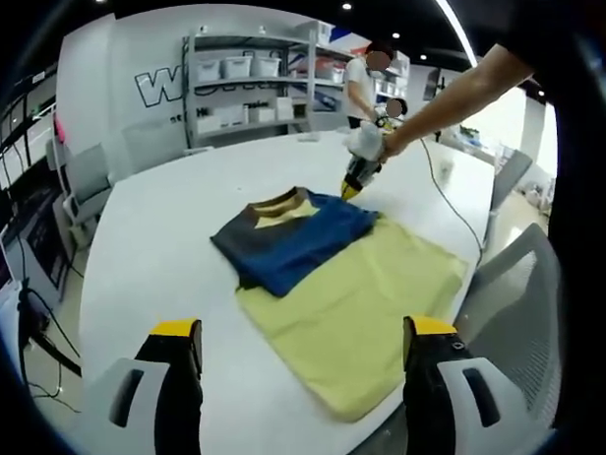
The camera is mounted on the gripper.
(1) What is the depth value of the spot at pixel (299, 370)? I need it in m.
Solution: Close to 0.197 metres.
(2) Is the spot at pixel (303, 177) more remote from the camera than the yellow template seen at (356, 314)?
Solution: Yes.
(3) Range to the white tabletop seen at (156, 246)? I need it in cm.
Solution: The depth is 36.2 centimetres.
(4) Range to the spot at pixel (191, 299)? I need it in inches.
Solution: Looks like 10.6 inches.
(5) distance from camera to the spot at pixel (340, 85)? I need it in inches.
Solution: 101.0 inches or so.
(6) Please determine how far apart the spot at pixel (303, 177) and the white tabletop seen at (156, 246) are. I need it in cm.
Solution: About 46.4 centimetres.
